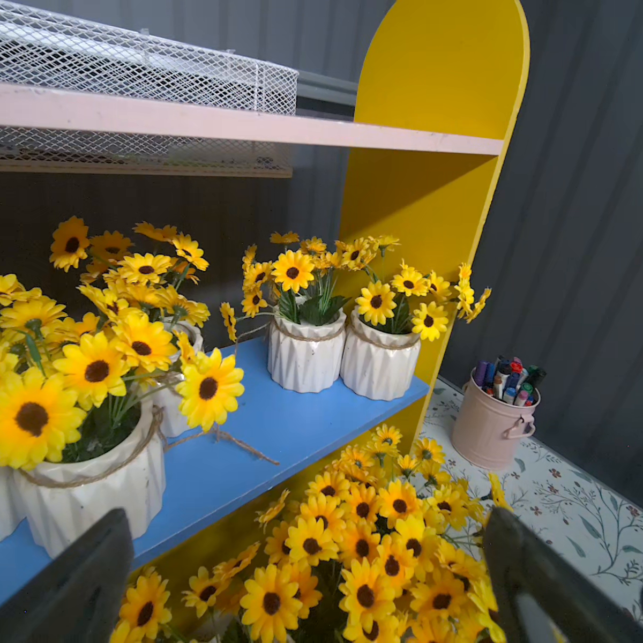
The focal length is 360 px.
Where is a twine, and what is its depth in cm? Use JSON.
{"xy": [157, 411], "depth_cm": 27.6}
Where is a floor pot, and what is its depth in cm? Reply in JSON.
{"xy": [304, 349], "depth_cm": 39.4}
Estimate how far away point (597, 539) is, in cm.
46.2
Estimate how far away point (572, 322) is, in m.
0.59
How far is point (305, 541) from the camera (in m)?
0.26
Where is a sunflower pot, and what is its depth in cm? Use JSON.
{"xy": [68, 494], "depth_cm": 21.8}
